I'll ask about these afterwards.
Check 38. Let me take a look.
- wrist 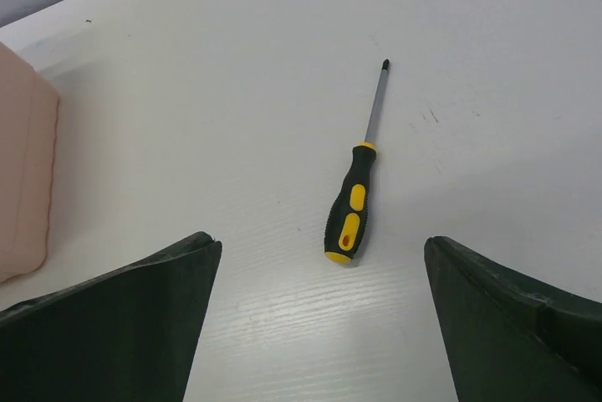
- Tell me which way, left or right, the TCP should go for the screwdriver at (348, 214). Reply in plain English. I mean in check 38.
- For the screwdriver at (348, 214), it's right.
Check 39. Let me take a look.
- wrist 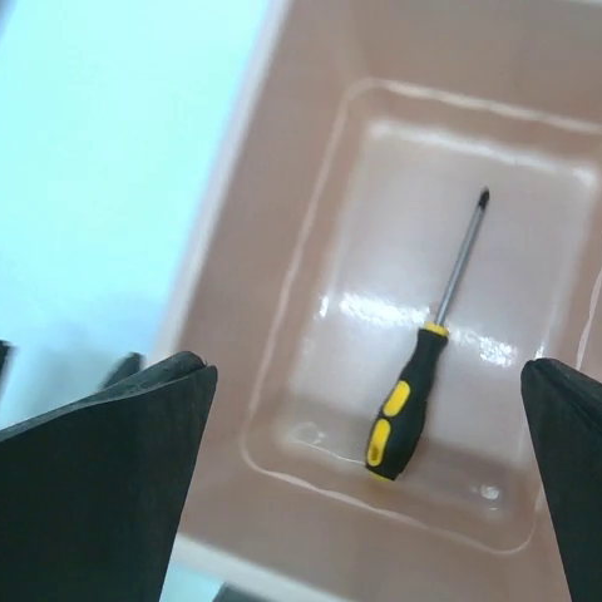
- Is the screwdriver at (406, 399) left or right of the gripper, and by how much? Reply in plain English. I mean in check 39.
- For the screwdriver at (406, 399): 0.9 inches to the right.
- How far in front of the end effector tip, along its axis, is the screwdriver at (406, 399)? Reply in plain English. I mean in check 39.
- The screwdriver at (406, 399) is 3.4 inches ahead.
